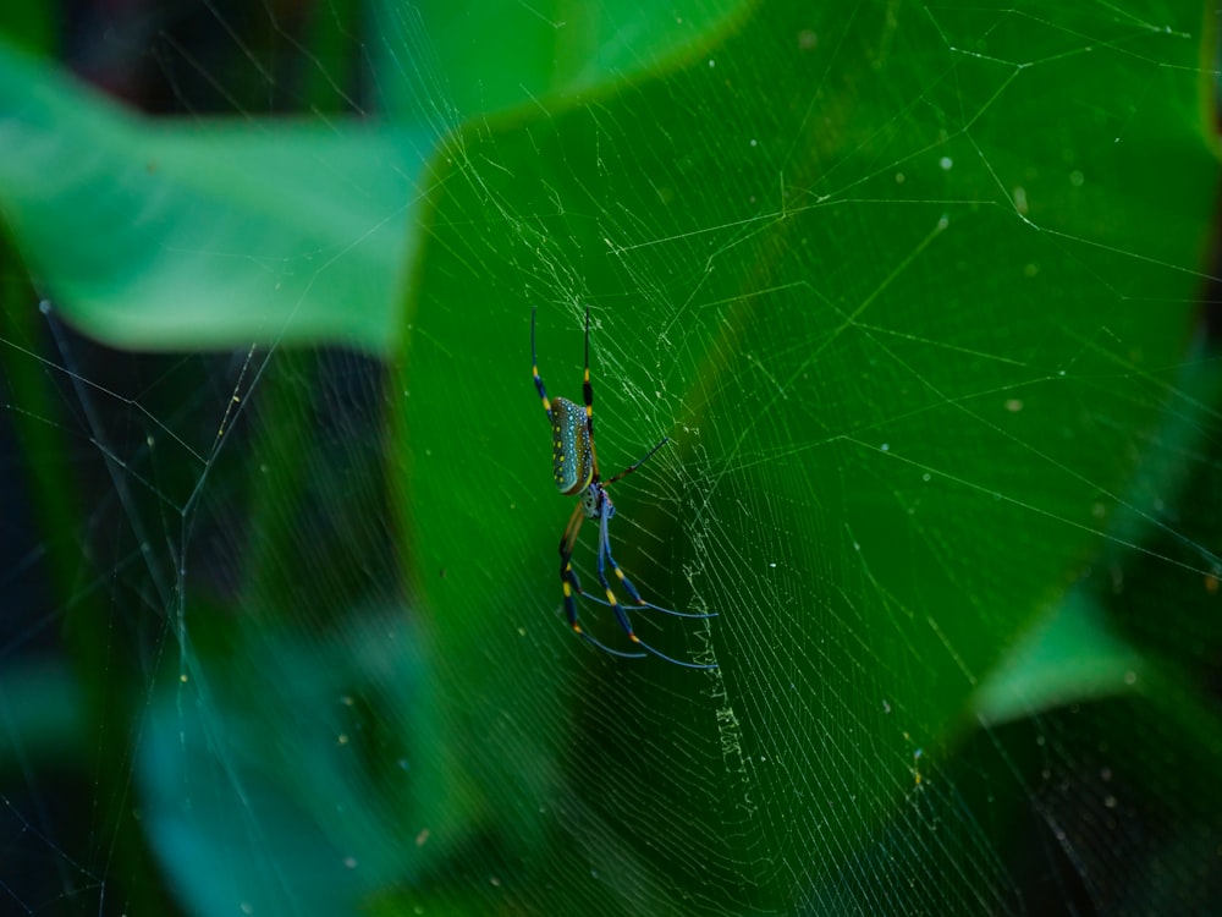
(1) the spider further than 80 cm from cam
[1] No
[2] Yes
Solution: 1
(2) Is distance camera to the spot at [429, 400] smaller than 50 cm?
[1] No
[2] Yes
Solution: 2
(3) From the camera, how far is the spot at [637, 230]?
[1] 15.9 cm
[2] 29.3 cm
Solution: 2
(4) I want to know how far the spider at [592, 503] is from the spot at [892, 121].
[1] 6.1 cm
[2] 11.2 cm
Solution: 2
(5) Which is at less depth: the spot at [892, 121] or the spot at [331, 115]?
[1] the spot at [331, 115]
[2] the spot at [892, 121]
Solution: 2
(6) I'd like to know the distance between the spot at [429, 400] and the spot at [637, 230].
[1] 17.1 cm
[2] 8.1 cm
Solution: 2
